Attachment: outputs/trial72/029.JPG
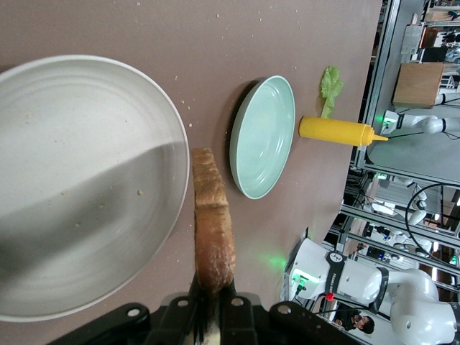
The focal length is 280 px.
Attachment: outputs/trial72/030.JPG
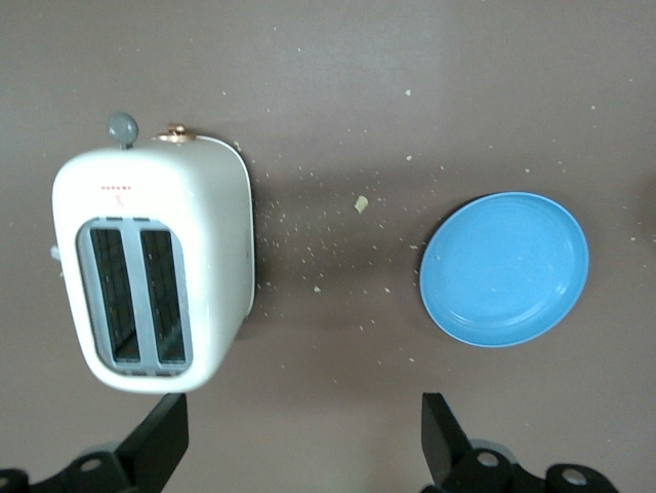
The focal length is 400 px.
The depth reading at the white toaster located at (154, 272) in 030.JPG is 34.5cm.
